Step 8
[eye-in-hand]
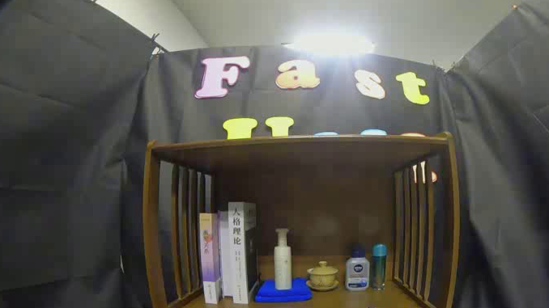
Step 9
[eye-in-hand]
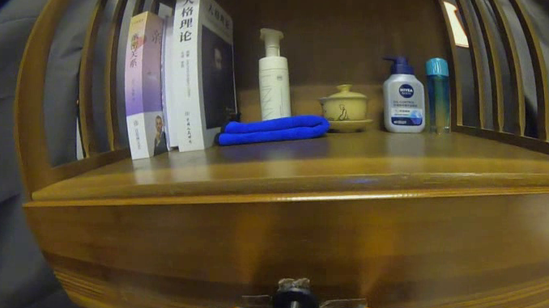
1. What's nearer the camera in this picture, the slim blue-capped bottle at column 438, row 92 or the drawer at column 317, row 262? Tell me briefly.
That would be the drawer.
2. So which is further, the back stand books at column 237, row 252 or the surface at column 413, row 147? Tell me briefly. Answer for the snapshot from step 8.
The back stand books at column 237, row 252, by depth.
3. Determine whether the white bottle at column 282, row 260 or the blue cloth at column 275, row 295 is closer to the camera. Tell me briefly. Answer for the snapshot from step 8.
The blue cloth is in front.
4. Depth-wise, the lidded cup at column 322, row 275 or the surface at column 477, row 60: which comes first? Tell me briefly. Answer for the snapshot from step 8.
The lidded cup at column 322, row 275 is closer to the camera.
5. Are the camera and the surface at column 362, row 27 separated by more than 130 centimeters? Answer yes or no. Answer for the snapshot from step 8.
yes
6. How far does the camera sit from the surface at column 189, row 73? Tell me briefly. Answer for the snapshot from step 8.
About 140.9 centimeters from the camera.
